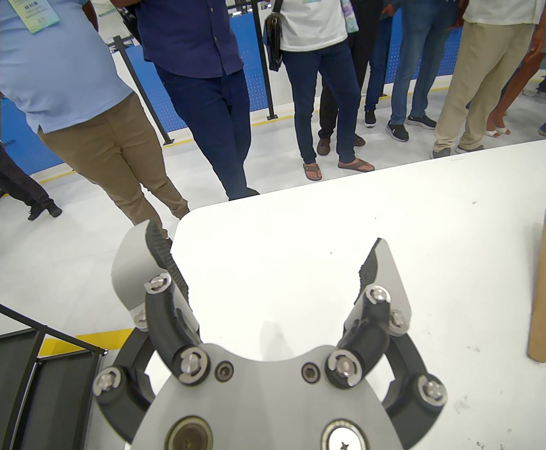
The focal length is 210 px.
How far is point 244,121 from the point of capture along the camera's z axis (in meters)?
1.01

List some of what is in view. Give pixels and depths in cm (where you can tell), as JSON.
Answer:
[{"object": "carton", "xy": [538, 299]}, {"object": "desk", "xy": [299, 222], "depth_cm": 38.5}]

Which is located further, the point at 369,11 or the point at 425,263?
the point at 369,11

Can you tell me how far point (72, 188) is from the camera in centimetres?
236.4

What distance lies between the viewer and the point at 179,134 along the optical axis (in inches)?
103.58

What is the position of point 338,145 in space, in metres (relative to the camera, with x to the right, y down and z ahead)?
(0.550, -0.639, 1.520)

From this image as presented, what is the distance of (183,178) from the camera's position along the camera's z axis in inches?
78.63

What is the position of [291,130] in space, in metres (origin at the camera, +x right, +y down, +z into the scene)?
(0.288, -1.138, 2.296)

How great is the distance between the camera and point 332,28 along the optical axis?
0.97m

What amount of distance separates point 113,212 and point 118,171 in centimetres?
128.5

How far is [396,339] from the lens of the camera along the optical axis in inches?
3.03

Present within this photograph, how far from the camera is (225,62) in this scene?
75.7 centimetres

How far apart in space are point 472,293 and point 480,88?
1.84m

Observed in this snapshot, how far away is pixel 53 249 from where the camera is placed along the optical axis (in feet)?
5.42

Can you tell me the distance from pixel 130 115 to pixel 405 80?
2014mm

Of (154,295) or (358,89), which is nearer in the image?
(154,295)

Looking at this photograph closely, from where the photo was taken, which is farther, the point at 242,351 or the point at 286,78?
the point at 286,78

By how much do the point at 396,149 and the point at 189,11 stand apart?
5.735 feet
